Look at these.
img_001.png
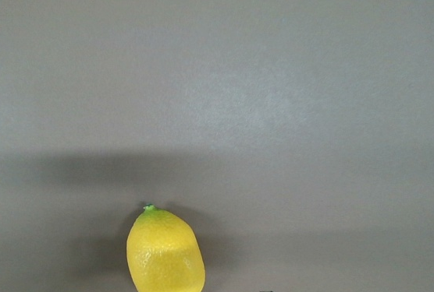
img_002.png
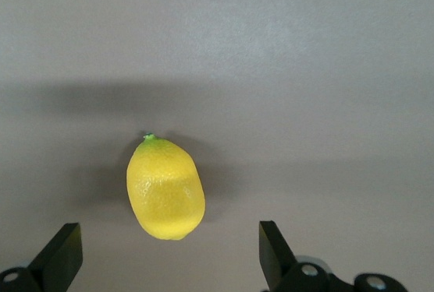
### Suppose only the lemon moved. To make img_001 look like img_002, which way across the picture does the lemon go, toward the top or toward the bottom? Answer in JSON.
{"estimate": "toward the top"}

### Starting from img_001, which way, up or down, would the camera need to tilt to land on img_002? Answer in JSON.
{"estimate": "down"}

